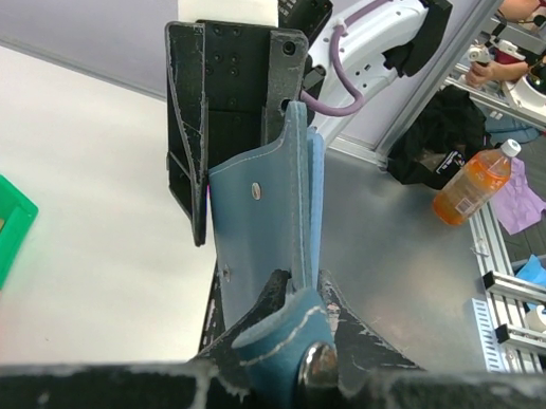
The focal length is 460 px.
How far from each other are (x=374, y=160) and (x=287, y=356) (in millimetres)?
929

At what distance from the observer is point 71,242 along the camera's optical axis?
622 millimetres

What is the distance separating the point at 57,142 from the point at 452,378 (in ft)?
2.527

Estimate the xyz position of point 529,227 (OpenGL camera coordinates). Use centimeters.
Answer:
(154.2, -14.0, -262.7)

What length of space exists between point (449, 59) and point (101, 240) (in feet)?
2.161

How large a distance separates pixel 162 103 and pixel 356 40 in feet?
1.559

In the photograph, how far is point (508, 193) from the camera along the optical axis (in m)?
2.694

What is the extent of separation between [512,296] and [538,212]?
85.61 inches

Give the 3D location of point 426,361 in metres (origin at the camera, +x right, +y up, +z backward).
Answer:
(0.241, -0.246, -0.690)

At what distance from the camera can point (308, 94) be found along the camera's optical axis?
1.425 feet

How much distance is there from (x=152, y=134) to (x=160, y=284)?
288mm

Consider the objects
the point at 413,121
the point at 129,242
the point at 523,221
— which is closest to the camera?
the point at 129,242

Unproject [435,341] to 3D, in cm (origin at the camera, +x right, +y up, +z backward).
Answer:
(26.5, -22.4, -71.9)

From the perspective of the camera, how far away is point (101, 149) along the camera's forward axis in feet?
2.421

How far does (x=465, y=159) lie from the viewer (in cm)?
95.9

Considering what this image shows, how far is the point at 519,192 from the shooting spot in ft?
8.983

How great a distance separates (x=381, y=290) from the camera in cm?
75.0

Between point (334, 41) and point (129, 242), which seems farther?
point (129, 242)

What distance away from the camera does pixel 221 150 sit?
0.954ft

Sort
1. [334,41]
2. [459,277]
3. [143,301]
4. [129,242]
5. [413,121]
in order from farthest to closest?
[413,121], [459,277], [129,242], [143,301], [334,41]

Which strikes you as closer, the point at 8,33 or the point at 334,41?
the point at 334,41

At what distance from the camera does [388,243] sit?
826 millimetres

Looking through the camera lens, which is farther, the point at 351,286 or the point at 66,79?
the point at 66,79
